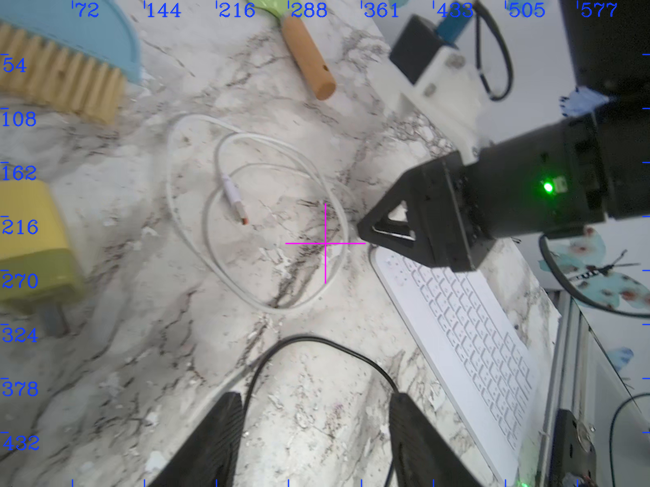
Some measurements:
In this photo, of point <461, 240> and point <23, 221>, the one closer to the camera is point <23, 221>.
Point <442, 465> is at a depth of 6.1 cm.
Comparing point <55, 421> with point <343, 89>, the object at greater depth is point <343, 89>.
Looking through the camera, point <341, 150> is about 28.7 cm away.
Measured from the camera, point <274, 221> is 21.7 cm away.
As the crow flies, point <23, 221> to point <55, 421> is 8.7 cm.
